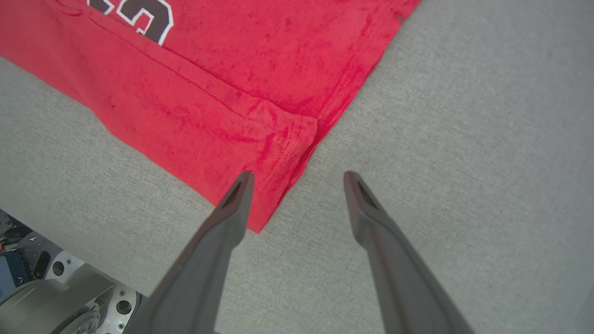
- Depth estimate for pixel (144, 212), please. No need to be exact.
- 19 cm.
